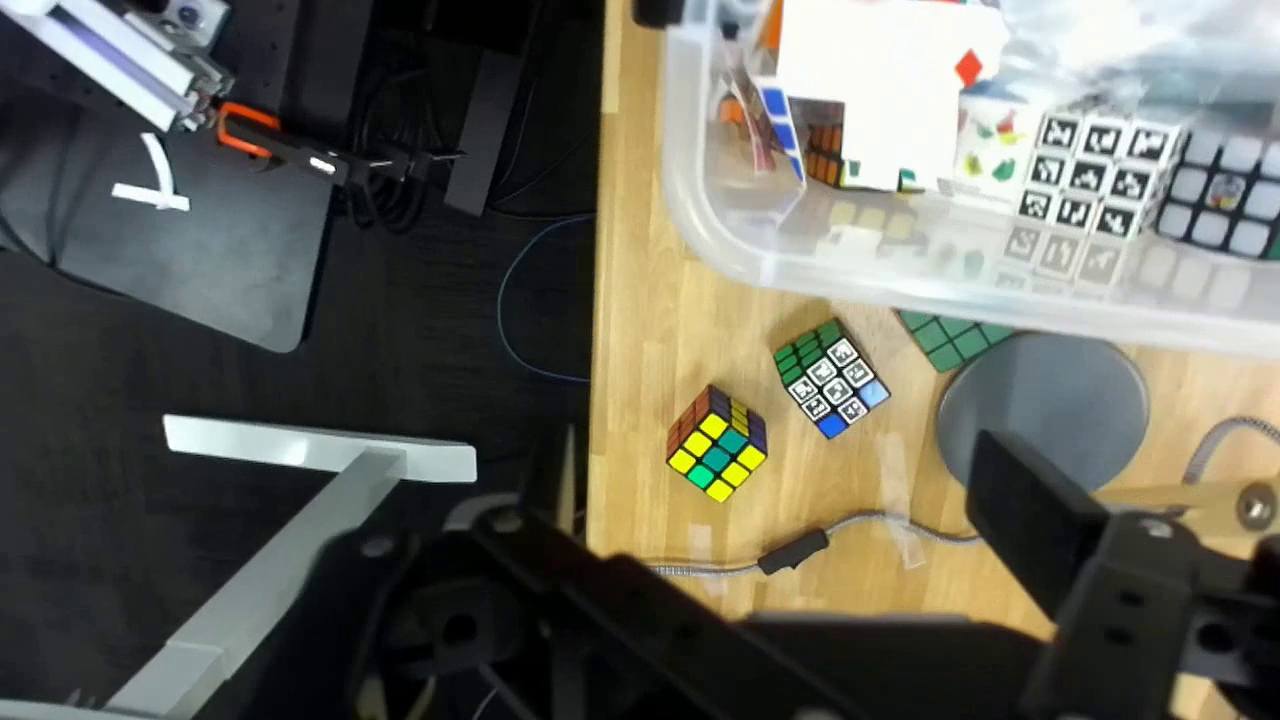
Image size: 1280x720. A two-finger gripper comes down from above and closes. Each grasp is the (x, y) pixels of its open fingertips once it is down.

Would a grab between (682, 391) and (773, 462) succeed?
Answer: Yes

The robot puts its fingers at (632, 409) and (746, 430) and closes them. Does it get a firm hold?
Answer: No

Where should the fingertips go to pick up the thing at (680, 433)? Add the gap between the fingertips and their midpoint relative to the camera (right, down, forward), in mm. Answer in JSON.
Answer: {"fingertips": [[681, 482], [745, 392]], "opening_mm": 89, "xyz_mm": [55, 57, 554]}

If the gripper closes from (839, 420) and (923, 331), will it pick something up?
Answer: No

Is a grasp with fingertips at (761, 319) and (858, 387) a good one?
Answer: No

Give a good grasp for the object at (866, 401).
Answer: [[784, 404], [876, 347]]

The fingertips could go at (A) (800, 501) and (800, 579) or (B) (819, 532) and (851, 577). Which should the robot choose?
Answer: A

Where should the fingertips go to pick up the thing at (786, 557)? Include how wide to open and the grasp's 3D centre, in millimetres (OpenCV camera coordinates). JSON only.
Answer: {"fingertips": [[776, 521], [806, 568]], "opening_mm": 51, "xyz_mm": [126, 151, 608]}

